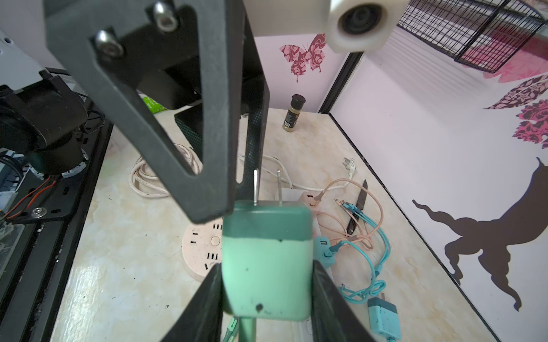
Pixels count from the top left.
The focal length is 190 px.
spatial distance the surface at (336, 128) to the surface at (64, 169) - 75 centimetres.
measured depth of the surface at (338, 309) - 7 centimetres.
the surface at (309, 44) distance to camera - 64 centimetres.
farthest of the surface at (253, 235) and the surface at (254, 67) - The surface at (254, 67).
which farther the surface at (351, 204) or the surface at (336, 128) - The surface at (336, 128).
